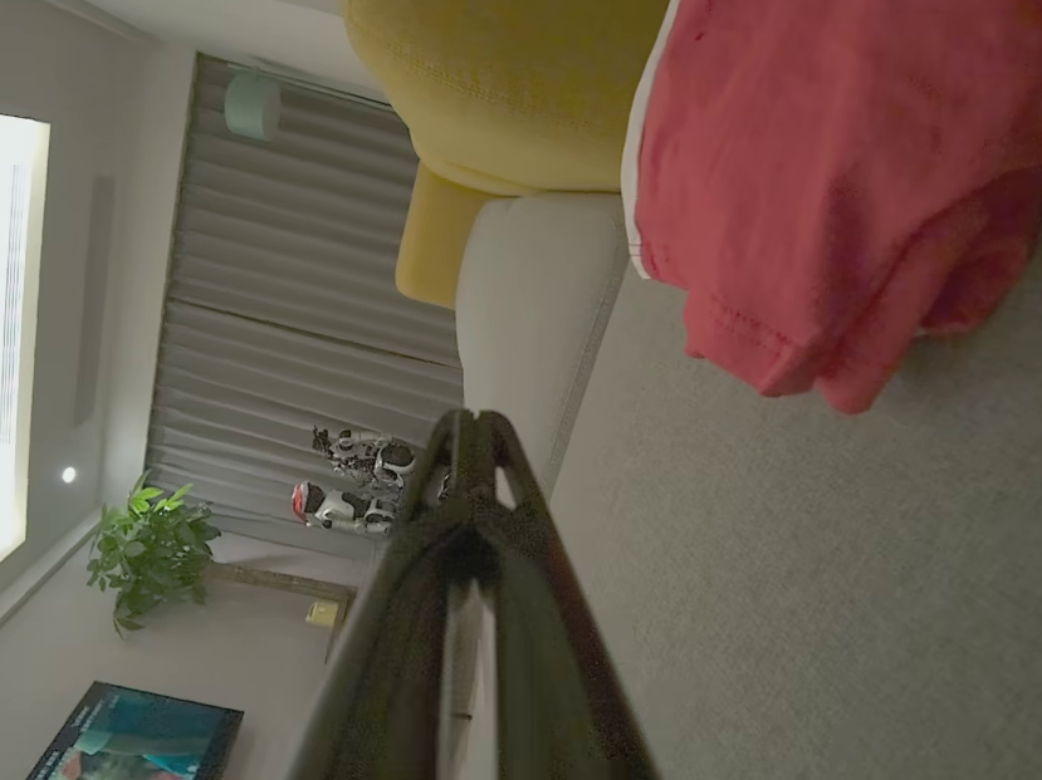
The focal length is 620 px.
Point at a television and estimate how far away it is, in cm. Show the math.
Location: (135, 734)
Opposite edges: (60, 731), (236, 731)
Span in the image = 236 − 60 = 176 px
Actual span ≈ 73.3 cm
Depth = focal length × actual span ÷ span in the image = 620 × 73.3 ÷ 176 = 258.2 cm
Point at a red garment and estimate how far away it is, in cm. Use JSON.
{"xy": [911, 11], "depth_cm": 13.6}
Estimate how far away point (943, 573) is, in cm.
15.5
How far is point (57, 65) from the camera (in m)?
2.848
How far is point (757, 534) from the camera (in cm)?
22.3
